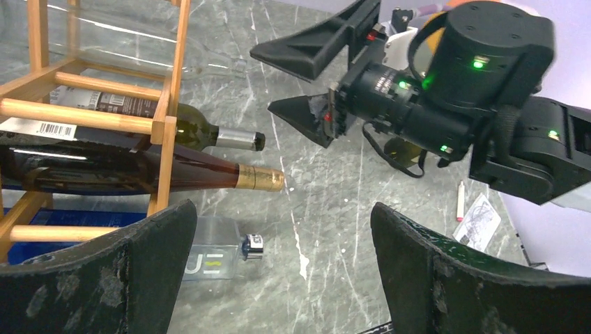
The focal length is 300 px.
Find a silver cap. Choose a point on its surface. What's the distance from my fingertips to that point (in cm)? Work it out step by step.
Where the fingertips would meet: at (282, 204), depth ≈ 14.9 cm
Silver cap: at (253, 239), depth ≈ 38.6 cm
Ahead = object depth - fingertip depth = 38.6 - 14.9 = 23.7 cm
Right of the fingertips ≈ -4.7 cm
Down from the fingertips ≈ 7.3 cm
Total distance = sqrt(ahead^2 + right^2 + down^2) = sqrt(23.7^2 + (-4.7)^2 + 7.3^2) = 25.2 cm
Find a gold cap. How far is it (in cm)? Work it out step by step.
Location: (257, 179)
Edges: (238, 176), (284, 180)
Apparent span = sqrt((284 - 238)^2 + (180 - 176)^2) = 46 px
Physical span ≈ 5.7 cm
Distance from the camera = focal length * physical span / apparent span = 300 * 5.7 / 46 = 37.2 cm
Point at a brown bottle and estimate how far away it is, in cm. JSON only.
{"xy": [79, 167], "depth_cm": 26.8}
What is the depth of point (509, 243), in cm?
72.4
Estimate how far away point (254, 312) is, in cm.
43.7
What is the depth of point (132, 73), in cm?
39.0
